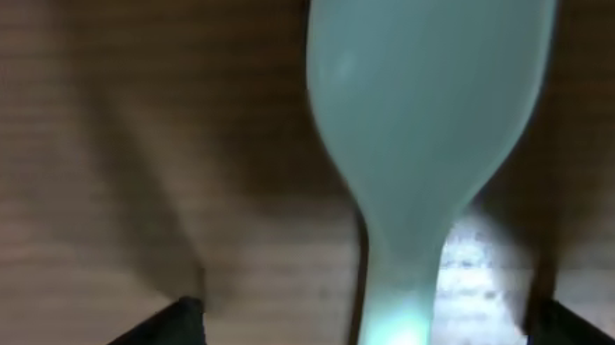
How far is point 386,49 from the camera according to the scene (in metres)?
0.065

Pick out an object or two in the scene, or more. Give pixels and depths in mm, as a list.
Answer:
- spoon (428, 120): 69 mm

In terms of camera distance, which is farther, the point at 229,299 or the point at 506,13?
the point at 229,299

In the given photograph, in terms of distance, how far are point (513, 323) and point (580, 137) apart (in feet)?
0.145

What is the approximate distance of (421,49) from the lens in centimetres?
6.4

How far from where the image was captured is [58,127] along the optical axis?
3.43 inches

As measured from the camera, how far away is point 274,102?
7.8cm

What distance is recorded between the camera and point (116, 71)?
0.080 m

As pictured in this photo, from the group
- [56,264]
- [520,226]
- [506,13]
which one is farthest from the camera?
[56,264]

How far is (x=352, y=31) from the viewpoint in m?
0.065

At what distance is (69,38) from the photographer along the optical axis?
3.08 inches

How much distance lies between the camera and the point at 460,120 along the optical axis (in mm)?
68

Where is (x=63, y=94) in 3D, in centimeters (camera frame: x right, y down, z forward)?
(-4.2, -1.4, 8.3)

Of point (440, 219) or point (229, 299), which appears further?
point (229, 299)

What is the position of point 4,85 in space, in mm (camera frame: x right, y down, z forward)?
(-52, -15, 85)

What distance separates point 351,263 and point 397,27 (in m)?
0.049

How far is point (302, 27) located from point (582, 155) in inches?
2.07

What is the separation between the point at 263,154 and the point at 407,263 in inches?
1.32
